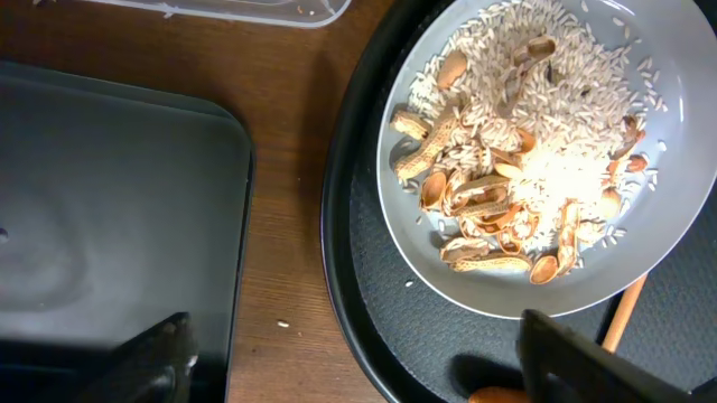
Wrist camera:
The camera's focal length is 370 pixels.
Query: How far into the scene is pixel (268, 355), counting from the camera?
(A) 52cm
(B) 15cm
(C) 23cm
(D) 34cm
Result: (C) 23cm
Query: How far away from the viewer does pixel (257, 246) sit?
(A) 21cm
(B) 11cm
Result: (A) 21cm
Query: Pixel (304, 359) is how far from the camera?
(A) 23cm
(B) 38cm
Result: (A) 23cm
Query: Is pixel (110, 277) less than 13cm away from where the picture was taken?
(A) No
(B) Yes
Result: (A) No
Query: Checking: how far is pixel (273, 303) from my camera right now?
(A) 22cm
(B) 11cm
Result: (A) 22cm
Query: Estimate depth: pixel (315, 253).
(A) 10cm
(B) 21cm
Result: (B) 21cm
Query: Estimate the real-world distance between pixel (273, 303) and pixel (110, 277).
(A) 18cm
(B) 9cm
Result: (B) 9cm
